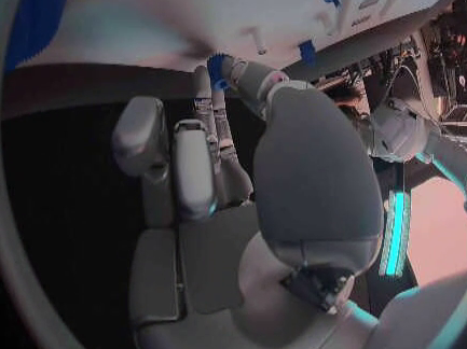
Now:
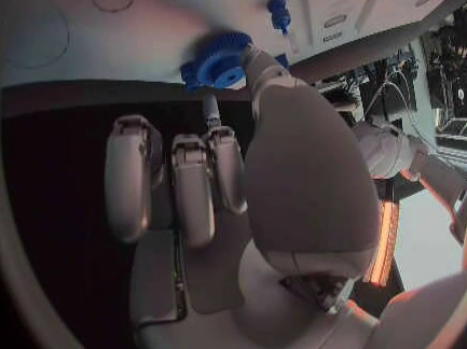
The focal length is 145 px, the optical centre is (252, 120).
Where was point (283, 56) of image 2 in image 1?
[309, 43]
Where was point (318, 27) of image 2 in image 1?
[353, 8]
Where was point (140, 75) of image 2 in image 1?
[156, 60]
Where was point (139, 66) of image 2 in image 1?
[157, 44]
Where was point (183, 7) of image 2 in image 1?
out of view
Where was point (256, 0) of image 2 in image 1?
out of view
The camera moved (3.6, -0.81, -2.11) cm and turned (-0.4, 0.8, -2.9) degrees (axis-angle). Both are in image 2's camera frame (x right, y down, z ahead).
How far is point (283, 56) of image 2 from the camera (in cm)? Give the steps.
In image 1: (309, 43)
Lens distortion: too large to triangulate
Estimated depth ≈ 19.8 cm
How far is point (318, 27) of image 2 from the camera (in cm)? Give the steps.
In image 1: (353, 8)
Lens distortion: too large to triangulate
Estimated depth ≈ 12.9 cm
